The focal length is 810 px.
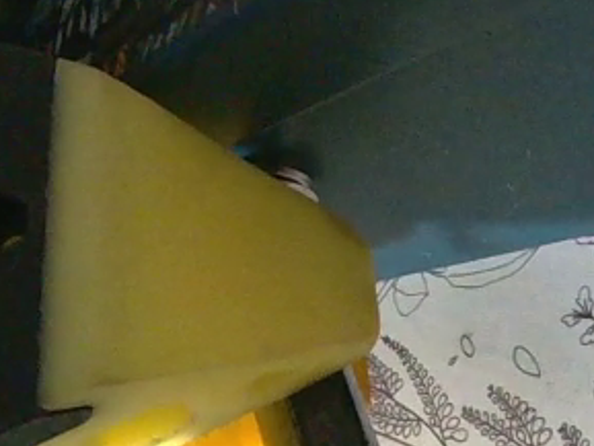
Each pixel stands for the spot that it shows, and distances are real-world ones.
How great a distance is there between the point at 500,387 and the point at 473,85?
0.069 meters

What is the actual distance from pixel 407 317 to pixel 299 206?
0.070 meters

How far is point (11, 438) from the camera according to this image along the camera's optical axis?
0.221ft

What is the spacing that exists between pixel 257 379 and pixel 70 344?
0.019 metres

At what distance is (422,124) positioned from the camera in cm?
9.1

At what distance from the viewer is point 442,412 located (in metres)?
0.141

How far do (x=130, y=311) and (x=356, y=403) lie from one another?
3.0 centimetres

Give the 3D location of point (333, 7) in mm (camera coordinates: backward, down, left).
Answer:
(-71, -18, -3)

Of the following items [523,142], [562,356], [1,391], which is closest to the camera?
[1,391]

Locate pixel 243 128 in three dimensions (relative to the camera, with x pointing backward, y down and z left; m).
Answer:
(-0.095, -0.011, 0.006)

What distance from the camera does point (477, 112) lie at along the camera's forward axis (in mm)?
87

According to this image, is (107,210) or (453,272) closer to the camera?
(107,210)

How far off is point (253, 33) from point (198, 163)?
0.049 ft

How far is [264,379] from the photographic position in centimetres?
8.1

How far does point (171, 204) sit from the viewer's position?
0.079 metres

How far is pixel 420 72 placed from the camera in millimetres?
80

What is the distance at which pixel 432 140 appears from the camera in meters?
0.095

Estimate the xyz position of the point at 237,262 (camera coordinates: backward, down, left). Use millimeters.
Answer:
(-81, 4, 6)

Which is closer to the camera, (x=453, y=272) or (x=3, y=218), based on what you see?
(x=3, y=218)

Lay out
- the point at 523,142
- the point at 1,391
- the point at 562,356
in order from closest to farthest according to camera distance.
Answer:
the point at 1,391 → the point at 523,142 → the point at 562,356

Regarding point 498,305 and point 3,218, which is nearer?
point 3,218

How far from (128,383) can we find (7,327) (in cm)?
1.1

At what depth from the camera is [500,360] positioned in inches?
5.31
